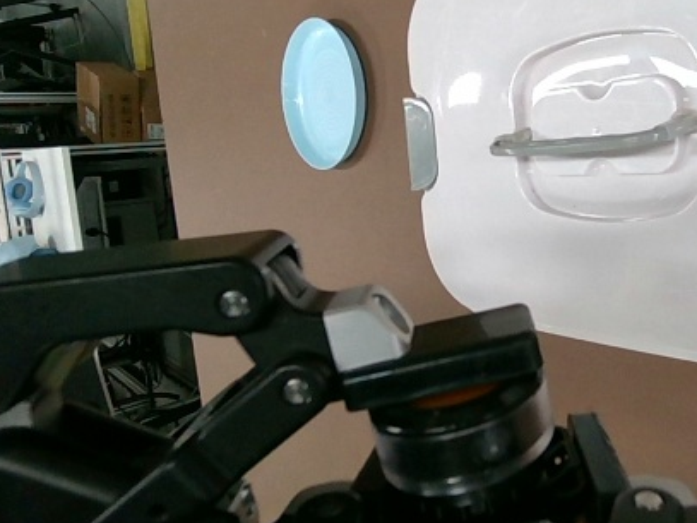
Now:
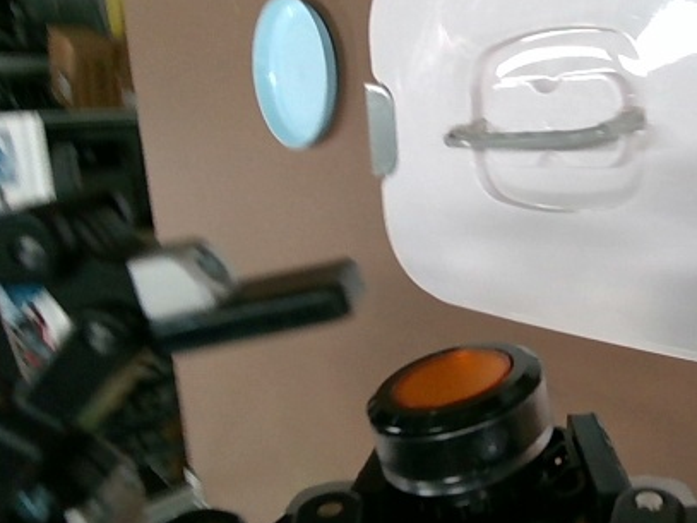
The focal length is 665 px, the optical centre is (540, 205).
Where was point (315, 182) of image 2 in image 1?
[344, 204]
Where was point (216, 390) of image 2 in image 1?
hidden
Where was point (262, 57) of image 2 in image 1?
[291, 81]
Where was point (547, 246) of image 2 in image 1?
[596, 256]
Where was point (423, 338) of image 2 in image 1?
hidden
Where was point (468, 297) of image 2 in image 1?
hidden
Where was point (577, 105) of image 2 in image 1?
[628, 110]
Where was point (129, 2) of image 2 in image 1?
[157, 32]
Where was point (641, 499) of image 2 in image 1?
on the gripper
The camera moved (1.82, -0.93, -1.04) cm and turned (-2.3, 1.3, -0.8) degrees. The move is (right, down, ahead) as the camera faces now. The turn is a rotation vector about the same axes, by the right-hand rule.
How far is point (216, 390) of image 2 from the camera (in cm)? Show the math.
Same point in image 1: hidden, so can't triangulate
Depth by eye ≈ 120.3 cm
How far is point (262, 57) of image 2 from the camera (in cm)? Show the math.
Same point in image 1: (291, 81)
Lens distortion: small
Without the rotation = (291, 81) rotated by (2.3, -1.3, 0.8) degrees = (273, 48)
Disparity in x = 273 - 262 = 11 px
Pixels from centre = 273 - 540 = -267 px
Depth = (focal length · move right - pixels from centre · move ahead) / disparity = (665 · 1.82 - (-267) · (-1.04)) / 11 = (1210.3 - 277.68) / 11 = 932.62 / 11 = 84.8 cm
